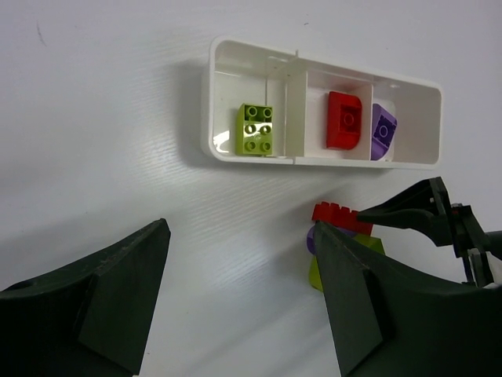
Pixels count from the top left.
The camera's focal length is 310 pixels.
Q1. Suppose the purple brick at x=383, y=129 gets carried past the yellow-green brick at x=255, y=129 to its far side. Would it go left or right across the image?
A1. left

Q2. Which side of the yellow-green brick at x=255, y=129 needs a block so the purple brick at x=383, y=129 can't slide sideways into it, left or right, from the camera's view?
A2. right

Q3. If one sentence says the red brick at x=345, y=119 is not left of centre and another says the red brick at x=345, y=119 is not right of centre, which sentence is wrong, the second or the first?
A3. the second

